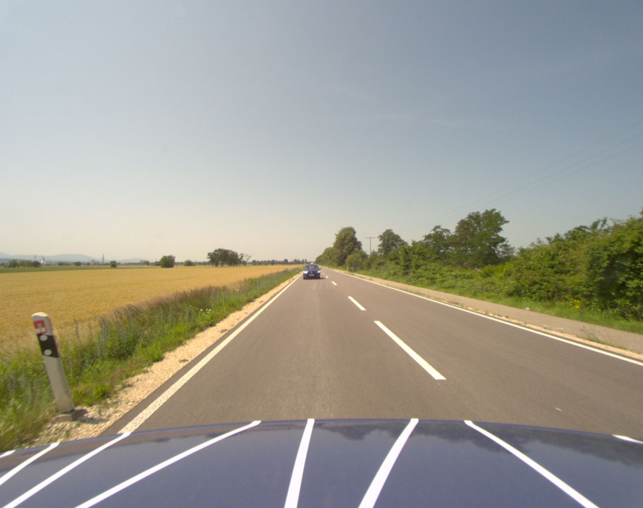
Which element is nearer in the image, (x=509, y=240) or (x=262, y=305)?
(x=262, y=305)

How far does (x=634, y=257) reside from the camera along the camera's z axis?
372 inches

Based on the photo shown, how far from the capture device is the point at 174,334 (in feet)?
24.4

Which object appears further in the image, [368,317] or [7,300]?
[7,300]

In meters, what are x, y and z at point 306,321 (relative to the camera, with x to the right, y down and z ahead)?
(-0.45, 1.97, 8.81)

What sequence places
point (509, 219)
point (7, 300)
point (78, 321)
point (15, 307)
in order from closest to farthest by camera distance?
point (78, 321) → point (15, 307) → point (7, 300) → point (509, 219)

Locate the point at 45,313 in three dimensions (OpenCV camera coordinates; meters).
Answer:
(-12.24, 2.65, 13.02)

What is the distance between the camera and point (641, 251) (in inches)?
349

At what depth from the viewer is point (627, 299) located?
9.48 metres

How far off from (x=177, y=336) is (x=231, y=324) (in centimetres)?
214

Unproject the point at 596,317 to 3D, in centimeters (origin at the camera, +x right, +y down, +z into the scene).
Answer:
(895, 210, 1026)

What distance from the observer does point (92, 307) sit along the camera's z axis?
49.4 feet

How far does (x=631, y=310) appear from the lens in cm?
948

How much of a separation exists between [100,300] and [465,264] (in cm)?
5933

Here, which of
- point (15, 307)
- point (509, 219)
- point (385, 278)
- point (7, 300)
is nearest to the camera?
point (15, 307)

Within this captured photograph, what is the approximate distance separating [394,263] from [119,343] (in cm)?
3592

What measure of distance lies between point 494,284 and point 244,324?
16.7 metres

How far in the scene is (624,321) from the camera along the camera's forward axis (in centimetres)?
971

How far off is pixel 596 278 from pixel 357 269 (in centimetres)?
5494

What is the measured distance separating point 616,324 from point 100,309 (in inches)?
783

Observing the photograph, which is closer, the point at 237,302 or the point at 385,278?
the point at 237,302

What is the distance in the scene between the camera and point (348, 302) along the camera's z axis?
12720mm

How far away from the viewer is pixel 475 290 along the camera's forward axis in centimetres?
1822
